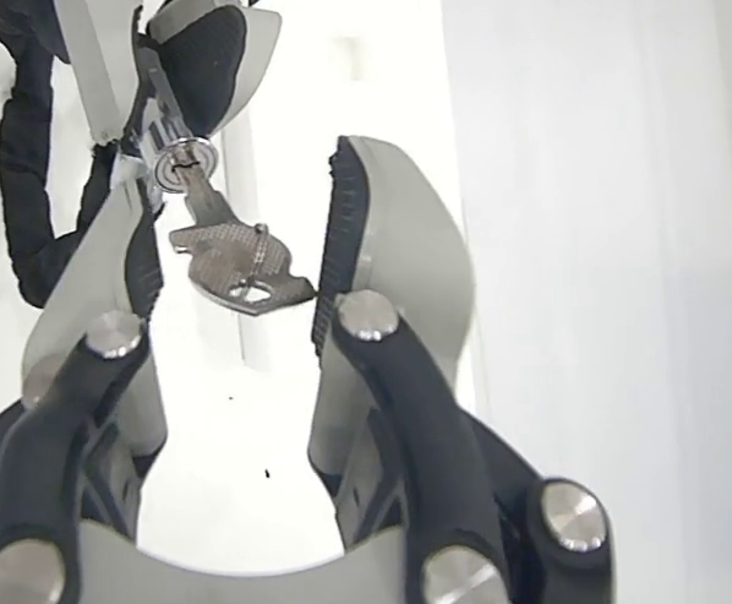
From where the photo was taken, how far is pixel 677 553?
232.5cm

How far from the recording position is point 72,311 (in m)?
0.090

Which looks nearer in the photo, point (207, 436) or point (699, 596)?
point (207, 436)

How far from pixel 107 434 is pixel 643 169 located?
86.98 inches

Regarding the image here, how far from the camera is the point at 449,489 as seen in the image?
0.074 m

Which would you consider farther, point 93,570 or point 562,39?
point 562,39

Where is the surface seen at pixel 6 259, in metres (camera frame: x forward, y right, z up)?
(0.345, -0.230, 0.023)

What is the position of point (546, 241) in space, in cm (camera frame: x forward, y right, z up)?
(173.1, 49.9, 17.2)

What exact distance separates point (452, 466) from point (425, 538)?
0.034 ft

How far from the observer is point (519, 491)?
0.080 meters

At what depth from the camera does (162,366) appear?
424 mm

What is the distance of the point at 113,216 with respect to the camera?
0.340ft

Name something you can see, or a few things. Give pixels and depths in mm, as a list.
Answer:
- keyhole (180,161): 141 mm

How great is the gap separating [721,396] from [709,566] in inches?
24.44

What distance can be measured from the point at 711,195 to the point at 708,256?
22.9 cm

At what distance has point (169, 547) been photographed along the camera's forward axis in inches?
17.66

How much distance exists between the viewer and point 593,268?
1882mm

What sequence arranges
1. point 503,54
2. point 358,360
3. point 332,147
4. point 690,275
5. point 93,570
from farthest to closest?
point 690,275, point 503,54, point 332,147, point 358,360, point 93,570
